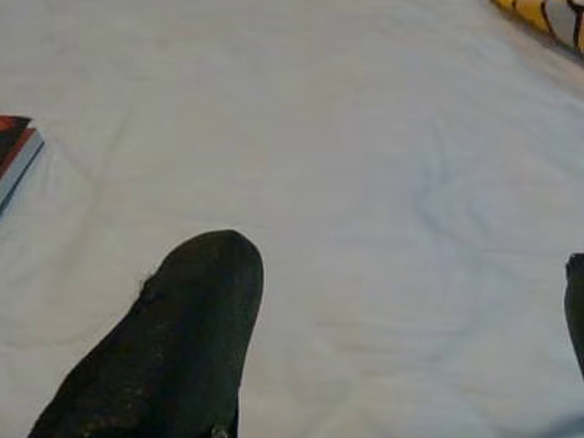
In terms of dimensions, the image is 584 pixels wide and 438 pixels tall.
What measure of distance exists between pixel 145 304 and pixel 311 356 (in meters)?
0.244

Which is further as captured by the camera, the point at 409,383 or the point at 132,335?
the point at 409,383

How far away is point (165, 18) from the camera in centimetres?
62.7

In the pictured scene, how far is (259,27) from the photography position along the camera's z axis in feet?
1.968

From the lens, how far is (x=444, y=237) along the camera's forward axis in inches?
14.36

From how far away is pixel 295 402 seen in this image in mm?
300

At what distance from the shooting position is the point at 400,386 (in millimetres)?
297

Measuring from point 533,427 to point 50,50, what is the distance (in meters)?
0.526

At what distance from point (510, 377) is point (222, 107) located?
311 mm

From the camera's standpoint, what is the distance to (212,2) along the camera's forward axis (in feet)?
2.131

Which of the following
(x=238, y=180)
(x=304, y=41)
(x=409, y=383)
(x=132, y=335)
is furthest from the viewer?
(x=304, y=41)

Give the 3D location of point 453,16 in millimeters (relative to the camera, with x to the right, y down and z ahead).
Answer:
(162, -203, 587)

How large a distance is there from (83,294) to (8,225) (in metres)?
0.089

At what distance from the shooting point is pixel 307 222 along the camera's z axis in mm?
385

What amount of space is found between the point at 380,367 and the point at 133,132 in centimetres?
27.7

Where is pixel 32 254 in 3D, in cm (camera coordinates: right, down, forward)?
(-15.6, 2.2, 38.6)

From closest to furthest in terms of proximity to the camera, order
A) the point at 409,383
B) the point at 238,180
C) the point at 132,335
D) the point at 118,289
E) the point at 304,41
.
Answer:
the point at 132,335 → the point at 409,383 → the point at 118,289 → the point at 238,180 → the point at 304,41

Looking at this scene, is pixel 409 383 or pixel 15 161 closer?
pixel 409 383

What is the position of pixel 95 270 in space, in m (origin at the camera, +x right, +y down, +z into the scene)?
(-0.115, 0.031, 0.371)

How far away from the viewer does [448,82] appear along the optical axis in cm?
49.5

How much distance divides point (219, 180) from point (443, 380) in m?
0.209

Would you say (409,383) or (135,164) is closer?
(409,383)

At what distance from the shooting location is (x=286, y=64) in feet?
1.762
